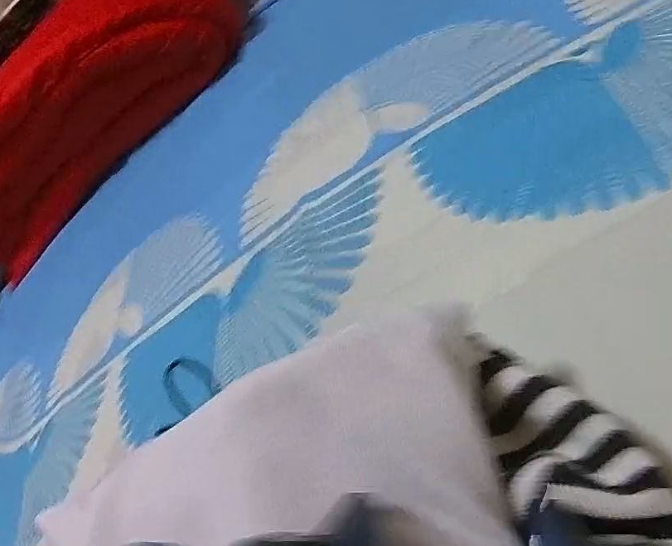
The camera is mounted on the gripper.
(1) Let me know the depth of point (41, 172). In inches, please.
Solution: 33.6
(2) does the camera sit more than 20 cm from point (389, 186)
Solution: yes
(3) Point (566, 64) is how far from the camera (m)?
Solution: 0.376
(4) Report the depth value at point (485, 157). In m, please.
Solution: 0.367
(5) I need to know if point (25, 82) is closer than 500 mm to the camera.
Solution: no
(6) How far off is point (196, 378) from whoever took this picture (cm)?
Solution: 42.5
